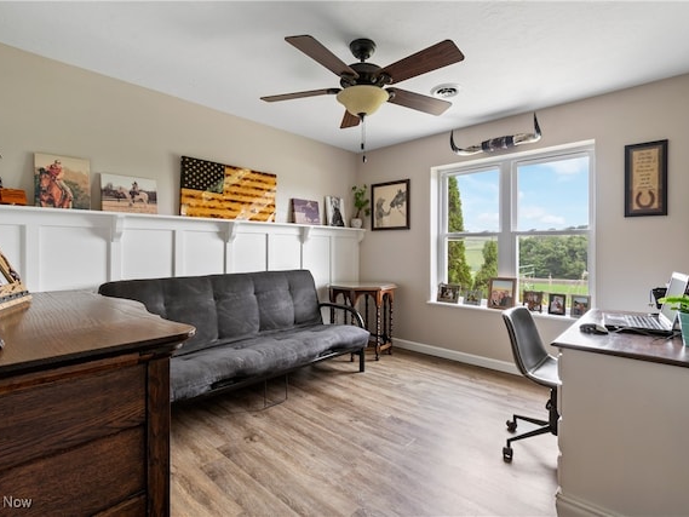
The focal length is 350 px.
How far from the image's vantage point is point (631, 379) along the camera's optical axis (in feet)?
4.72

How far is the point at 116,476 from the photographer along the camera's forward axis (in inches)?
27.7

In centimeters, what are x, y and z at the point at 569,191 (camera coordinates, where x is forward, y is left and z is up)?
(319, -211, 62)

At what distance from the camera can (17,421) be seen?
0.59m

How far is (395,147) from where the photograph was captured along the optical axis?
4361 mm

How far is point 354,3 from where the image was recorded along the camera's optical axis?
1.86m

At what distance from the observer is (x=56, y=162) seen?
250cm

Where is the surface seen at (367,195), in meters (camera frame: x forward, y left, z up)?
(4.67, -0.32, 0.85)

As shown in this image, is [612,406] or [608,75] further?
[608,75]

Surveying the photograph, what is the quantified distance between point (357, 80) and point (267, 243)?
2.08 metres

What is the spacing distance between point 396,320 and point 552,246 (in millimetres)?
1960

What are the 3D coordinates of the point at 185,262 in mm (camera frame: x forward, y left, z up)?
(3152, 1422, -32)

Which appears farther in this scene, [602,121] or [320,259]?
[320,259]

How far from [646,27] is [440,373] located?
2976 mm

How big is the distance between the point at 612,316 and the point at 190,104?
376 cm

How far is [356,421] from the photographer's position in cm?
246

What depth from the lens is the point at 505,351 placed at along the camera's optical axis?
3.41m

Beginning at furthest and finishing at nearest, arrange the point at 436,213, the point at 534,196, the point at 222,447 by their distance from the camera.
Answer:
the point at 436,213
the point at 534,196
the point at 222,447

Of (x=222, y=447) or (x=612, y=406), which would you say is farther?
(x=222, y=447)

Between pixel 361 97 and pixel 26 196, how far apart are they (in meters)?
2.34

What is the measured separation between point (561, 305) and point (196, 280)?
3286mm

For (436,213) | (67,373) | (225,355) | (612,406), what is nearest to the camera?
(67,373)

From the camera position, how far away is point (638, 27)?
200cm
